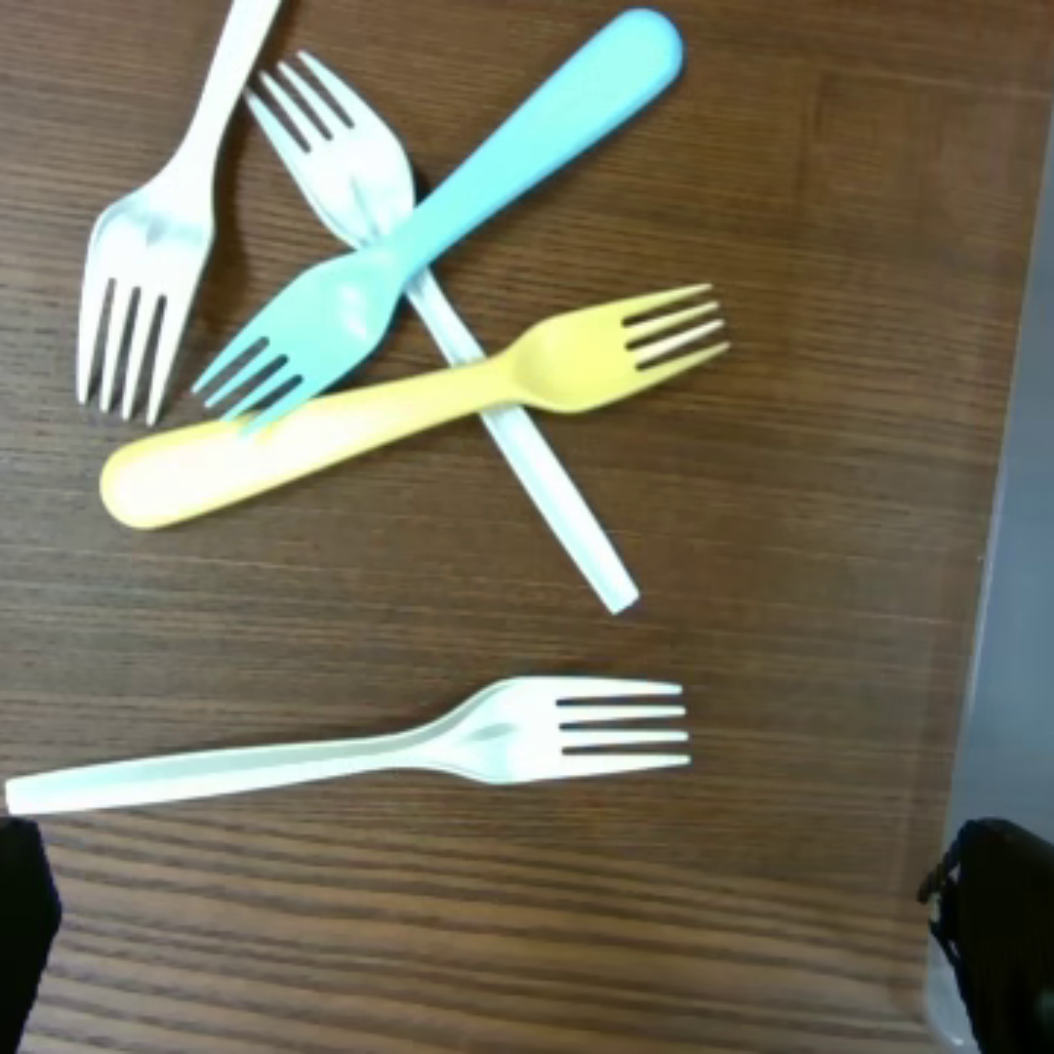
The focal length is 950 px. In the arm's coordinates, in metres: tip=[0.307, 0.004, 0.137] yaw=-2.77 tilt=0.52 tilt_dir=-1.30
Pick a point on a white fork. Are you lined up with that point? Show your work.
White fork: pixel (502, 742)
Spot straight below the gripper: (469, 698)
Error right in the picture ≈ 0.008 m
Error up in the picture ≈ -0.012 m
Picture right, in the arm's axes = (cos(yaw), sin(yaw)) = (cos(-2.77), sin(-2.77)) = (-0.932, -0.363)
Picture up, in the arm's axes = (-sin(yaw), cos(yaw)) = (0.363, -0.932)
Move = error right × picture right + error up × picture up = 0.008 × (-0.932, -0.363) + (-0.012) × (0.363, -0.932) = (-0.012, 0.008) m
New position = tip + move = (0.307, 0.004) + (-0.012, 0.008) = (0.295, 0.012) m
Distance to move = √((-0.012)² + 0.008²) = 0.014 m
Lined up (within 0.02 m)? 0.014 < 0.02, so yes
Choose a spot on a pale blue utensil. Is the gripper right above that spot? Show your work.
Pale blue utensil: pixel (314, 335)
Spot straight below the gripper: (469, 698)
Error right in the picture ≈ -0.039 m
Error up in the picture ≈ 0.088 m
Picture right, in the arm's axes = (cos(yaw), sin(yaw)) = (cos(-2.77), sin(-2.77)) = (-0.932, -0.363)
Picture up, in the arm's axes = (-sin(yaw), cos(yaw)) = (0.363, -0.932)
Move = error right × picture right + error up × picture up = -0.039 × (-0.932, -0.363) + 0.088 × (0.363, -0.932) = (0.068, -0.068) m
New position = tip + move = (0.307, 0.004) + (0.068, -0.068) = (0.375, -0.064) m
Distance to move = √(0.068² + (-0.068)²) = 0.096 m
Lined up (within 0.02 m)? 0.096 ≥ 0.02, so no
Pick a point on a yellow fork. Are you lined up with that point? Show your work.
Yellow fork: pixel (569, 367)
Spot straight below the gripper: (469, 698)
Error right in the picture ≈ 0.024 m
Error up in the picture ≈ 0.084 m
Picture right, in the arm's axes = (cos(yaw), sin(yaw)) = (cos(-2.77), sin(-2.77)) = (-0.932, -0.363)
Picture up, in the arm's axes = (-sin(yaw), cos(yaw)) = (0.363, -0.932)
Move = error right × picture right + error up × picture up = 0.024 × (-0.932, -0.363) + 0.084 × (0.363, -0.932) = (0.008, -0.087) m
New position = tip + move = (0.307, 0.004) + (0.008, -0.087) = (0.315, -0.083) m
Distance to move = √(0.008² + (-0.087)²) = 0.087 m
Lined up (within 0.02 m)? 0.087 ≥ 0.02, so no
